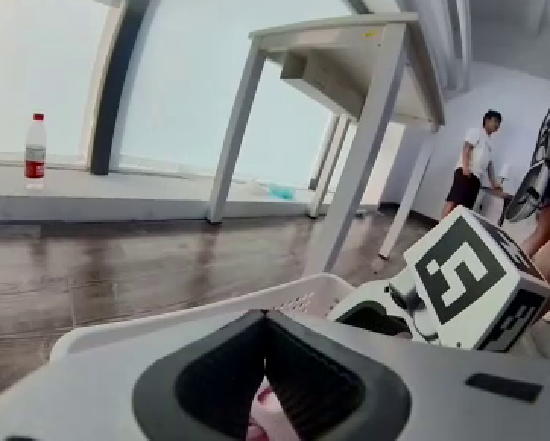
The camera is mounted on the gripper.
Compute the depth of the point at (x=359, y=85) in camera coordinates. Report lengths in inches. 34.6
Compute the depth of the point at (x=205, y=107) in camera coordinates. Report lengths in inches. 42.2
Compute the depth of the point at (x=202, y=247) in camera coordinates. Report lengths in inches. 28.8
